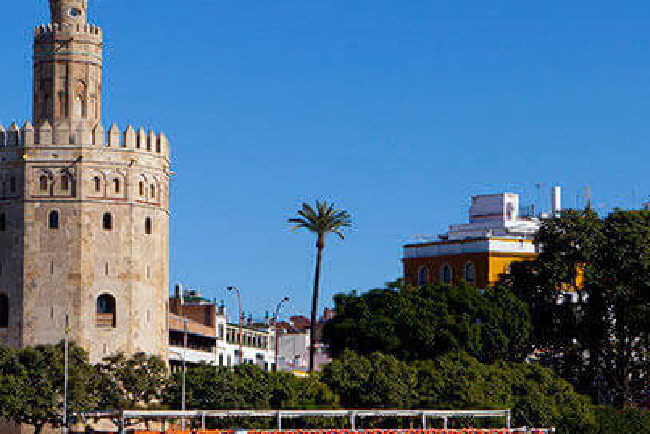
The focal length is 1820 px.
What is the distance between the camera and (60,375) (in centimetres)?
7827

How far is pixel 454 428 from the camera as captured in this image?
7758 cm

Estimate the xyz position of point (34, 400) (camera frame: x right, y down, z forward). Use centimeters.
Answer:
(-1238, 784, 7735)

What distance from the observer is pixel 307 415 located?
239ft

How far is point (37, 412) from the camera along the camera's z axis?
254 feet

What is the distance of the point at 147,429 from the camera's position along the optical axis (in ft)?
222

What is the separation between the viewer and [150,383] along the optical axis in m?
79.6

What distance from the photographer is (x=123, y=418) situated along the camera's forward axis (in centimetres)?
6873

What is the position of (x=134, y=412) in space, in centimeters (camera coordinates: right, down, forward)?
(-746, 765, 7117)

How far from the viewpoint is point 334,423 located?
253 ft

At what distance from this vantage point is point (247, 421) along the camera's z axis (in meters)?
78.4
